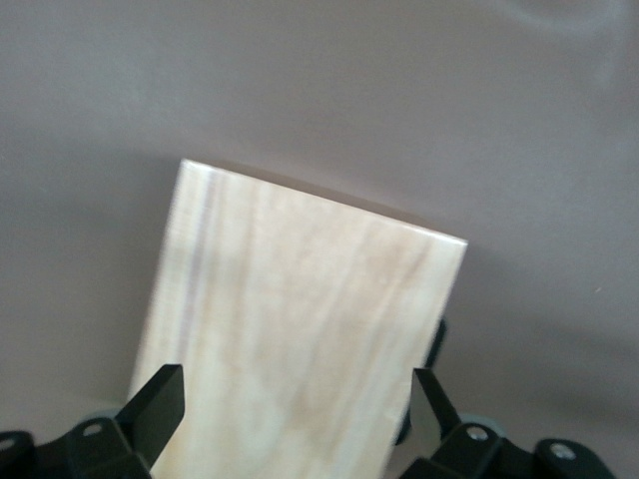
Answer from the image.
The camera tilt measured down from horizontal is 80°.
